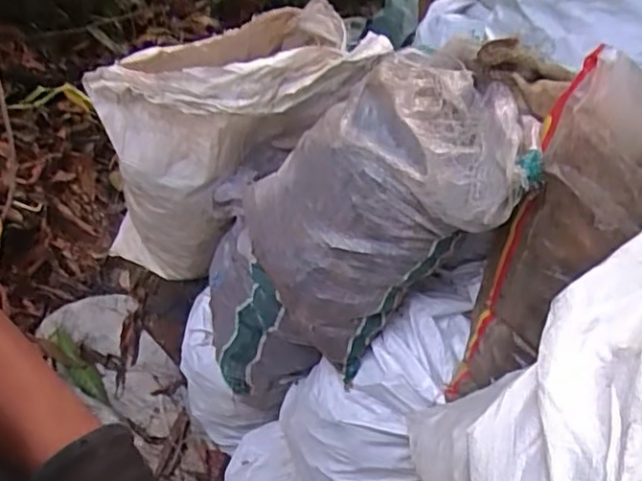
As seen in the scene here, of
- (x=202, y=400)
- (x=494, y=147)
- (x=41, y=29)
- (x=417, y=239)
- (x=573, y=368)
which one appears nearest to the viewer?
(x=573, y=368)

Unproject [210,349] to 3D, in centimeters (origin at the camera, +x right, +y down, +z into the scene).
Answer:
(-18.8, 18.5, 107.0)

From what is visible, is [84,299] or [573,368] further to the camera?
[84,299]

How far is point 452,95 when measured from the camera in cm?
70.0

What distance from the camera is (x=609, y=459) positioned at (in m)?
0.436

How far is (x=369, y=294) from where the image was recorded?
2.496 feet

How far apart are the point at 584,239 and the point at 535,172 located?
0.082 m

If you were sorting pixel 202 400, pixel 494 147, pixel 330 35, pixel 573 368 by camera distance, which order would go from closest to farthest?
pixel 573 368 → pixel 494 147 → pixel 330 35 → pixel 202 400

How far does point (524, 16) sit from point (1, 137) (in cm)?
108.2

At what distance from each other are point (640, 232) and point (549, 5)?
283mm

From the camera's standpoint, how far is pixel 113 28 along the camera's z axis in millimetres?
1533

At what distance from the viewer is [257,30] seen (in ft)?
3.140

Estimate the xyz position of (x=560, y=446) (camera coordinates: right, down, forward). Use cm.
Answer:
(17.8, 15.3, 46.9)

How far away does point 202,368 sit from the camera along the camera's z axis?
1.088 metres

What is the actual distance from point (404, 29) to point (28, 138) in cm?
89.6

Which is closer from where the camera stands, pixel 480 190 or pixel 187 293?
pixel 480 190

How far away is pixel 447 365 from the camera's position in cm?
84.5

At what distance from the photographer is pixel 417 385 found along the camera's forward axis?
79.3cm

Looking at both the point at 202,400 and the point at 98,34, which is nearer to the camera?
the point at 202,400

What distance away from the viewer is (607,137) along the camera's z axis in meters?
0.600

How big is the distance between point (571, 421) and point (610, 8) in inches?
17.46

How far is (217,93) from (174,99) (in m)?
0.056

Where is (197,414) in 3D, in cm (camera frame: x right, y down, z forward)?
(-23.4, 33.0, 119.4)
